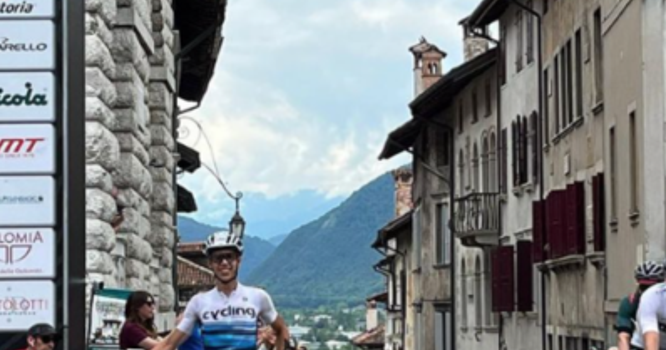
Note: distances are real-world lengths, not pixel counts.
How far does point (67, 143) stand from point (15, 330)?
1.63m

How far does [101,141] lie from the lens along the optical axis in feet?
80.2

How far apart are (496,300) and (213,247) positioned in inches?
1670

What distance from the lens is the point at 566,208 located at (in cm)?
4403

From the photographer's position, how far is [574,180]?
1721 inches

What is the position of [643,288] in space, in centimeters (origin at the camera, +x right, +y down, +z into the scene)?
(241, 88, 1696)

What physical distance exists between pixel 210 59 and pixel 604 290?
38.9ft

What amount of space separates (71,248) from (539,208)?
30.7 metres

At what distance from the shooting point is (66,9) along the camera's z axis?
18.6m

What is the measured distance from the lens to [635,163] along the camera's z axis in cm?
3500

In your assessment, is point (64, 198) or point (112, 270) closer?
point (64, 198)

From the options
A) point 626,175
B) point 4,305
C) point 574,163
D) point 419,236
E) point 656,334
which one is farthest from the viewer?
point 419,236

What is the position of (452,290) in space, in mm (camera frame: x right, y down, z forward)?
(3659, 3532, 66959)

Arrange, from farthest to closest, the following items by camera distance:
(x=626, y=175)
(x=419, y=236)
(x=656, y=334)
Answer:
(x=419, y=236)
(x=626, y=175)
(x=656, y=334)

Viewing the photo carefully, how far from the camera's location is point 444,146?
229ft

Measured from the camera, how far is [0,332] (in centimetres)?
1832

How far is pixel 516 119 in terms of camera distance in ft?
176

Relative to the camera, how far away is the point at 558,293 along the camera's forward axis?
46798mm

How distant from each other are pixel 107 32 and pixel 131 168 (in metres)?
3.78

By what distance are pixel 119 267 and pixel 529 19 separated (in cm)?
2545

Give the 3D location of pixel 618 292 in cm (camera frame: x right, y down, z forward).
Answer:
(489, 201, 3742)

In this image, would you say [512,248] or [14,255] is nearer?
[14,255]
